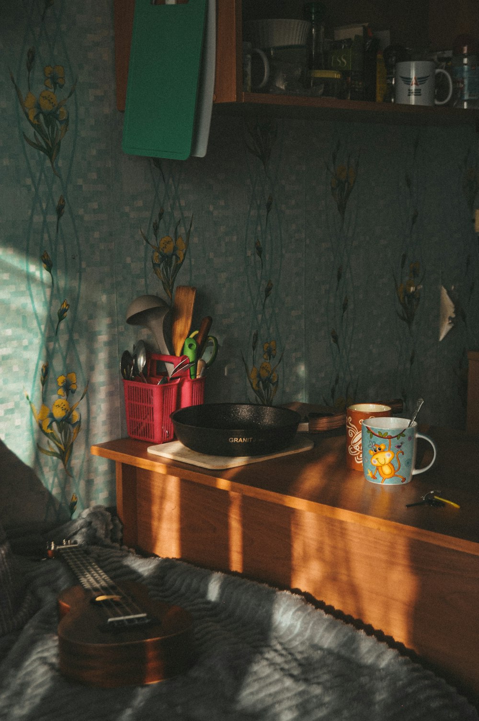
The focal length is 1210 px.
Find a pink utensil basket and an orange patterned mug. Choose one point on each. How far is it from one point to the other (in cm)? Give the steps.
Pink utensil basket: at (159, 400), depth ≈ 224.5 cm
Orange patterned mug: at (356, 429), depth ≈ 209.5 cm
Gap across the image ≈ 35.3 cm
Depth gap = 224.5 - 209.5 = 15.0 cm
Total distance = √(gap across the image² + depth gap²) = √(35.3² + 15.0²) = 38.4 cm
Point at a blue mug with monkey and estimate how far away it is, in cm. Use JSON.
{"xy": [392, 450], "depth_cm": 199.5}
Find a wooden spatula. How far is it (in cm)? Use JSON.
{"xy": [182, 315], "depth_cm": 236.5}
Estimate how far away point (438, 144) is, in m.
3.061
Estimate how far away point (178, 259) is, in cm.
243.3
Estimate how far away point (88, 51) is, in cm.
223.8
